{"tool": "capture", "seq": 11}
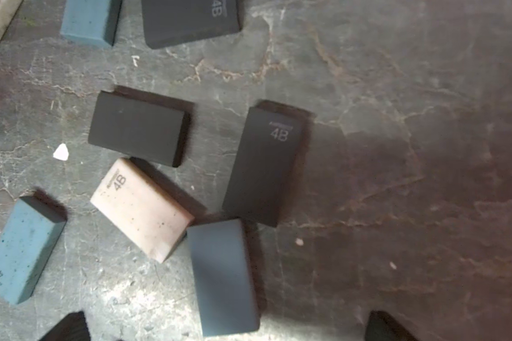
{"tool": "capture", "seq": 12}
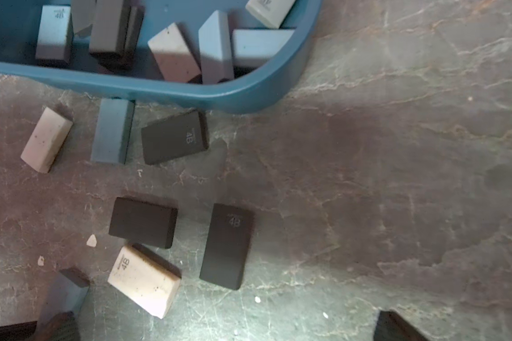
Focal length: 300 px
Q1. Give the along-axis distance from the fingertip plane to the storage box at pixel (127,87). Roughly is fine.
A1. 89 mm

